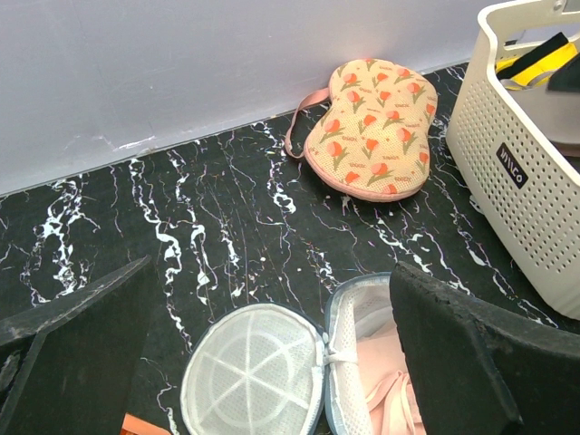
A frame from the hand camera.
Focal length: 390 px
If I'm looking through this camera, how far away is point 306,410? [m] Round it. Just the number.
0.35
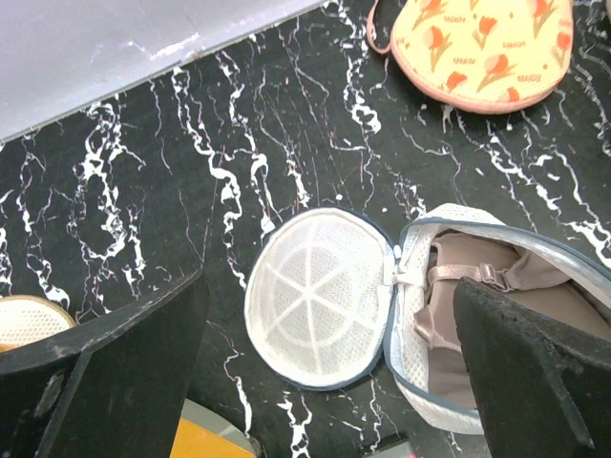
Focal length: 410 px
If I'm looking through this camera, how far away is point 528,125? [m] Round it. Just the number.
0.40
